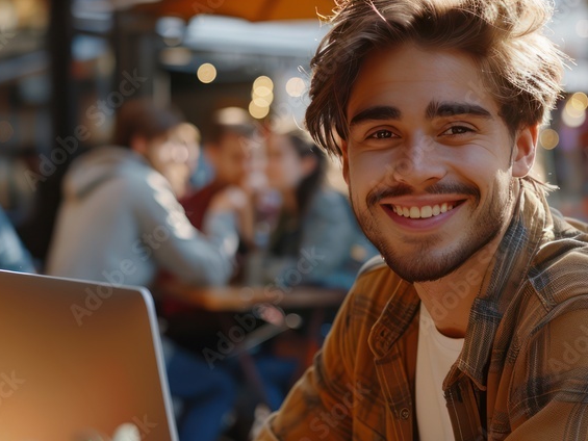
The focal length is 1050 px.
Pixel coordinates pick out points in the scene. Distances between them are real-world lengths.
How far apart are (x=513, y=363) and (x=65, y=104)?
698cm

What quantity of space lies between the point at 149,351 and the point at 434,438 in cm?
63

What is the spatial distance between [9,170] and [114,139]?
2.52m

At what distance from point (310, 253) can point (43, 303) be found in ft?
13.5

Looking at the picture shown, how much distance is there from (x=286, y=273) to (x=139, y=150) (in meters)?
0.99

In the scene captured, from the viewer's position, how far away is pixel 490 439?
5.09 feet

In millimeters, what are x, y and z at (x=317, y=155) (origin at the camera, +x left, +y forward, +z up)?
(-132, 5799, 359)

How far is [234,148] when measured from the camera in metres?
6.46

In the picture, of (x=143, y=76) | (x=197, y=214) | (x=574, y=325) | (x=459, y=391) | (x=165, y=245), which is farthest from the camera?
(x=143, y=76)

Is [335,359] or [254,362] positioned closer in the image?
[335,359]

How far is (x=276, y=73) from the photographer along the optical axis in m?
11.3

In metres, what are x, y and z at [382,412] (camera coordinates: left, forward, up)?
(-0.16, 1.89, -0.35)

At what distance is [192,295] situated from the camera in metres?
5.28

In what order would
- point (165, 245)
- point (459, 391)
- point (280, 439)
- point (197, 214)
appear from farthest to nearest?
point (197, 214)
point (165, 245)
point (280, 439)
point (459, 391)

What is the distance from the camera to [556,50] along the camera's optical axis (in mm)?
1791

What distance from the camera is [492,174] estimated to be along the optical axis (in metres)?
1.64

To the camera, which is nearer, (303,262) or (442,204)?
(442,204)

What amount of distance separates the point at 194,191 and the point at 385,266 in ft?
18.3

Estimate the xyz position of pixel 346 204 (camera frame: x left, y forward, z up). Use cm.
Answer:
(-28, 568, 9)

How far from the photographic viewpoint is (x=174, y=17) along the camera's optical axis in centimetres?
669

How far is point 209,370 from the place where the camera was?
201 inches

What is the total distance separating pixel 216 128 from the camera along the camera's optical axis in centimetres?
662
